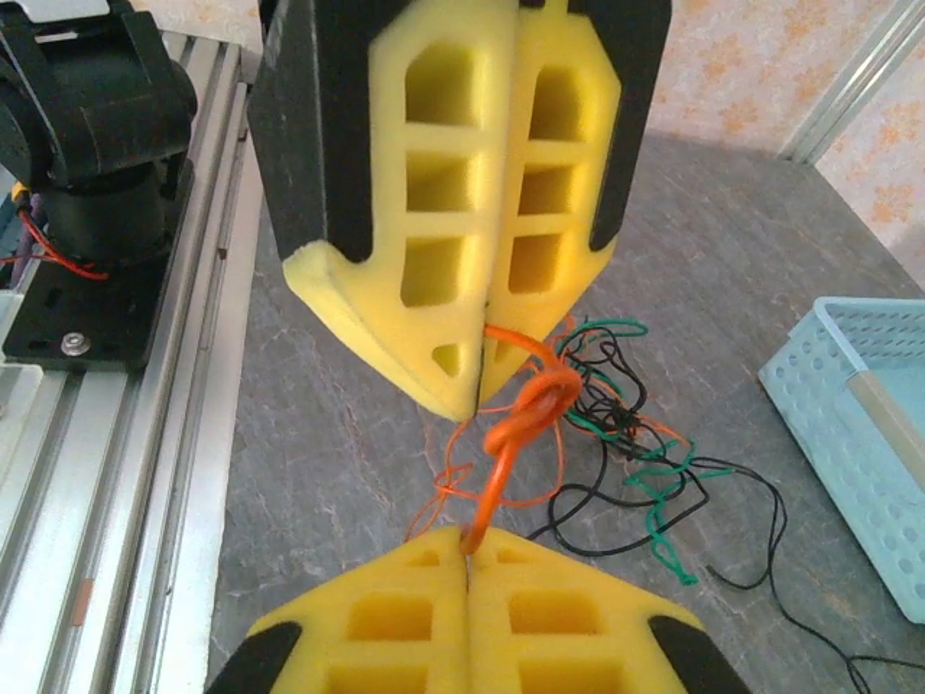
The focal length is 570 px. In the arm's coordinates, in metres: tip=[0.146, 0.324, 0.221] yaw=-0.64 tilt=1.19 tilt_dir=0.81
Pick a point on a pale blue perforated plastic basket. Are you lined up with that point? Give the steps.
Pale blue perforated plastic basket: at (846, 382)
Going straight down, the gripper lands: below the picture
Gap right in the picture ≈ 0.294 m
Gap up in the picture ≈ 0.188 m
Picture right, in the arm's axes = (cos(yaw), sin(yaw)) = (cos(-0.64), sin(-0.64)) = (0.802, -0.597)
Picture up, in the arm's axes = (-sin(yaw), cos(yaw)) = (0.597, 0.802)
Move = gap right * picture right + gap up * picture up = 0.294 * (0.802, -0.597) + 0.188 * (0.597, 0.802) = (0.348, -0.025) m
New position = tip + move = (0.146, 0.324) + (0.348, -0.025) = (0.494, 0.299) m
Length of the move = sqrt(0.348^2 + (-0.025)^2) = 0.349 m
Lined up (within 0.02 m)? 0.349 >= 0.02, so no
